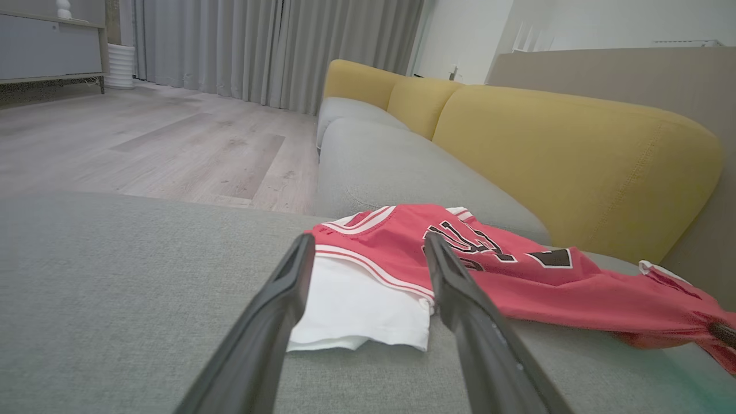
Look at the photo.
Question: Depth to point x=620, y=151, please.
Answer: approximately 2.0 ft

Question: Distance from point x=449, y=110 to point x=259, y=75?
Answer: approximately 8.7 ft

Question: Work out how far point x=199, y=191 is from point x=79, y=160.
Answer: approximately 1.8 ft

Question: What's nearer the camera in this picture, point x=88, y=51 or point x=199, y=191?
Answer: point x=199, y=191

Question: Which has the lower depth value, point x=468, y=22 or point x=79, y=160?
Answer: point x=79, y=160

Question: Find which of point x=259, y=75 and point x=449, y=110 lies farther from the camera.
Answer: point x=259, y=75

Question: How far apart, point to point, are point x=88, y=51 and point x=468, y=22?
Answer: approximately 9.1 ft

